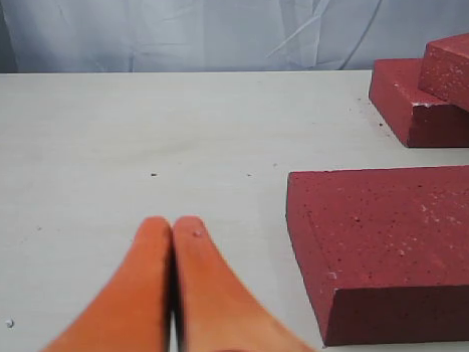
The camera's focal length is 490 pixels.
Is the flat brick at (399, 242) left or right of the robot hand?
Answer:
right
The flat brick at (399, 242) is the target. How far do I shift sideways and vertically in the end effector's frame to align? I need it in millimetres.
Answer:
right: 145, down: 108
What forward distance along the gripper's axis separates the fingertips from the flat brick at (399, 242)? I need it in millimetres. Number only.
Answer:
167
